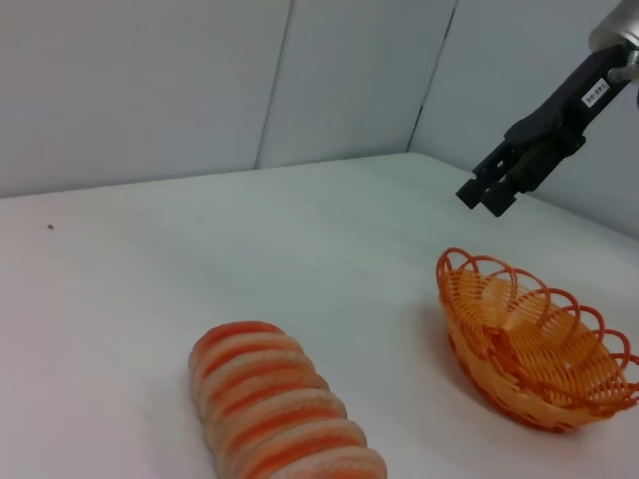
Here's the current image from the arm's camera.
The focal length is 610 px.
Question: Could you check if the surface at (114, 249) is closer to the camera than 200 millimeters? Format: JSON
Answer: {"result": false}

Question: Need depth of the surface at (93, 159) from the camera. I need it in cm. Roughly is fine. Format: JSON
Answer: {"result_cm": 50}

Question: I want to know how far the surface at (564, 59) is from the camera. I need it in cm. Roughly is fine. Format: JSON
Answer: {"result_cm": 83}

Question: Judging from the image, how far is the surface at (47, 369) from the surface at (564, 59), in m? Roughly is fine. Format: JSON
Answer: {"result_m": 0.77}

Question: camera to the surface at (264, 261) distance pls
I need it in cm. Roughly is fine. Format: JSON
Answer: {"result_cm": 47}

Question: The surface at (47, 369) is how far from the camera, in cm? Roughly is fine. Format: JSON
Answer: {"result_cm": 30}

